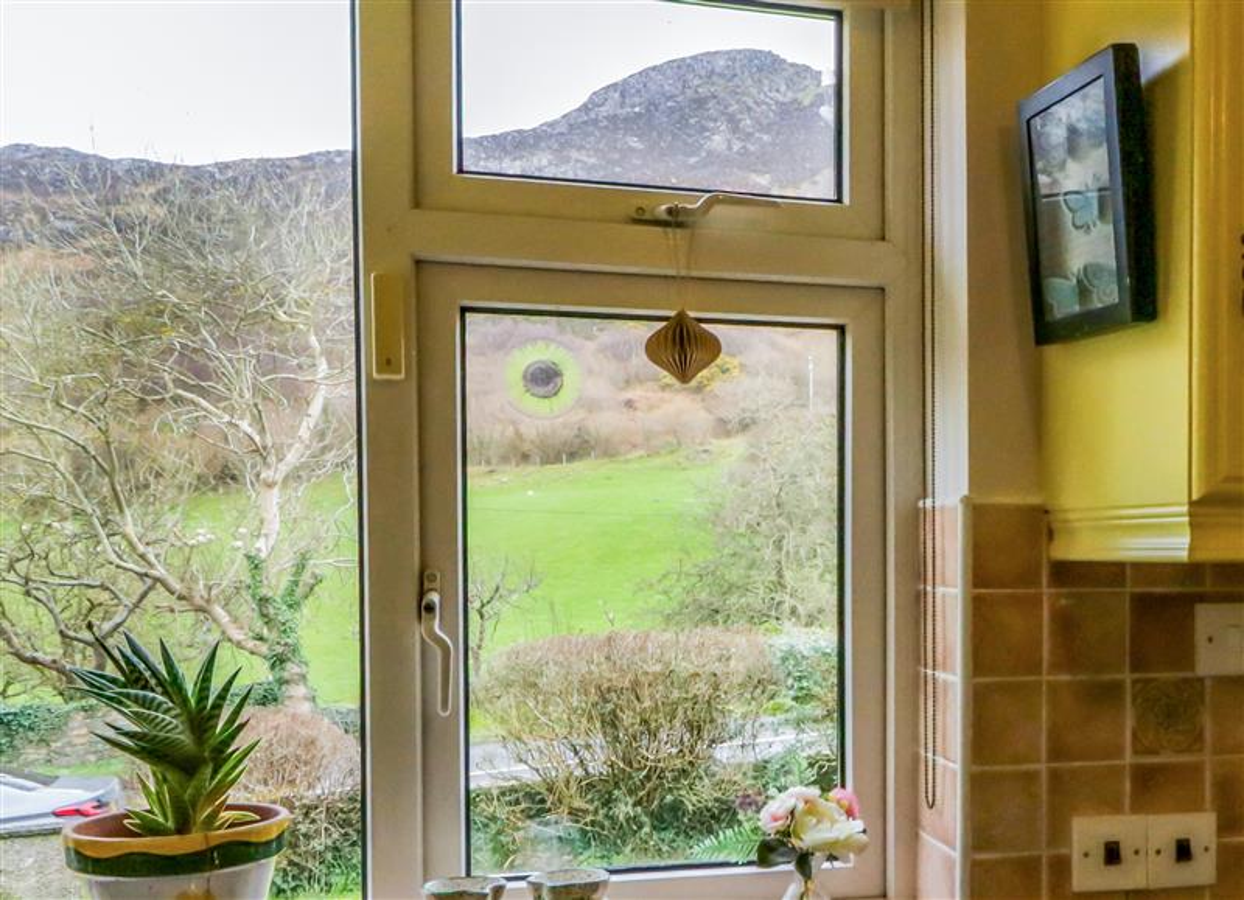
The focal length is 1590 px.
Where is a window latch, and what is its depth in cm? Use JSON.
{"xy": [437, 639], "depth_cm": 144.5}
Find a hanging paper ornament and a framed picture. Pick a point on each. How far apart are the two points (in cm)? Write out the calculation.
Hanging paper ornament: at (683, 347), depth ≈ 148.8 cm
Framed picture: at (1089, 199), depth ≈ 134.3 cm
Difference in the image plane ≈ 35.7 cm
Depth difference = 148.8 − 134.3 = 14.5 cm
Total distance = √(difference in the image plane² + depth difference²) = √(35.7² + 14.5²) = 38.5 cm
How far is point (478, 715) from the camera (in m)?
1.486
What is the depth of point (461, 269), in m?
1.474
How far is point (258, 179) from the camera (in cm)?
145.5
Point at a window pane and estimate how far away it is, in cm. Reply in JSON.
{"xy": [646, 591], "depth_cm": 152.3}
